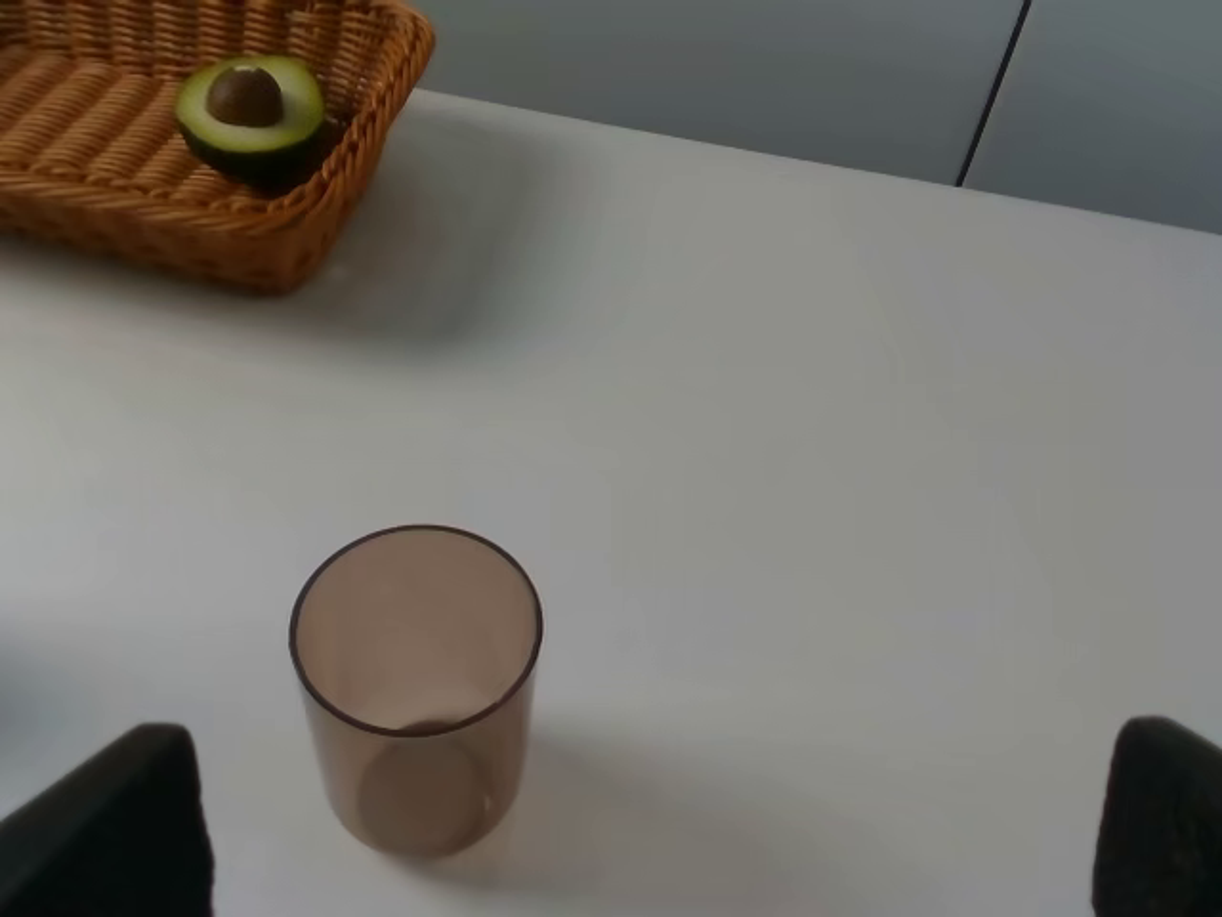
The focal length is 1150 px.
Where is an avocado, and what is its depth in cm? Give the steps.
Location: (251, 111)
Opposite edges: (176, 121), (323, 121)
Size in the image = 323 - 176 = 147 px
Physical size: about 6.6 cm
Distance = focal length * physical size / size in the image = 1150 * 6.6 / 147 = 51.6 cm
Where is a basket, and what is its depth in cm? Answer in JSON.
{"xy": [289, 239], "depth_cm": 48.8}
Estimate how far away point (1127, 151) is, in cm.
72.8
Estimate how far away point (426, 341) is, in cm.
52.6
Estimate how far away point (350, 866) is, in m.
0.365
